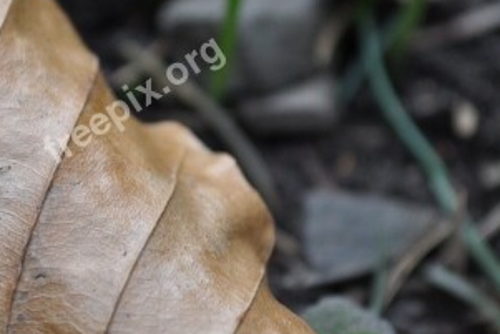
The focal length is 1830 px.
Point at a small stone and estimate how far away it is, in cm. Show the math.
Pixel: (259, 25)
Opposite edges: (160, 24), (323, 27)
Size in pixels = sqrt((323 - 160)**2 + (27 - 24)**2) = 163 px
Actual size ~ 1.8 cm
Depth = focal length * actual size / size in pixels = 1830 * 1.8 / 163 = 20.2 cm
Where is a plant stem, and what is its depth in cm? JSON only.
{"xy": [228, 37], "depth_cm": 19.5}
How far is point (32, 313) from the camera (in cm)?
14.9
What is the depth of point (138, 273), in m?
0.150
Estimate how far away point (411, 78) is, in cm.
21.0
